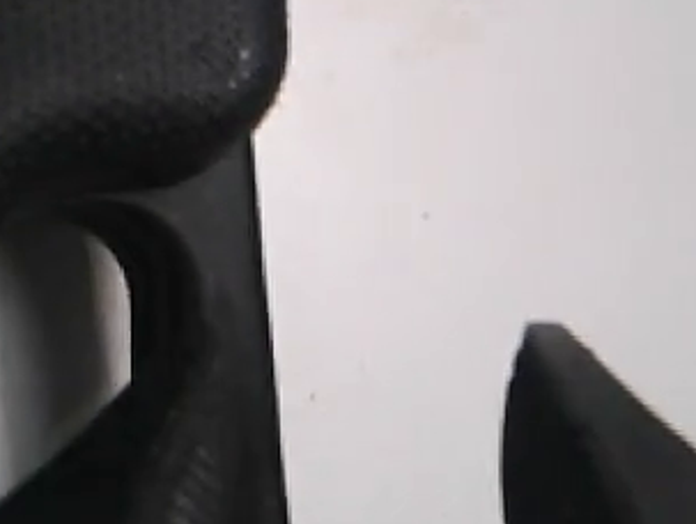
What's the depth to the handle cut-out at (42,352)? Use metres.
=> 0.168m
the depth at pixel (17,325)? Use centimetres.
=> 16.6cm
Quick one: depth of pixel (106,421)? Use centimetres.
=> 9.5cm
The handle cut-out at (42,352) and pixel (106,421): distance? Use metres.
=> 0.077m
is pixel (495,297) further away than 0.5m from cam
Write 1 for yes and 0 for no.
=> 0
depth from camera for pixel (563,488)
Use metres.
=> 0.099m
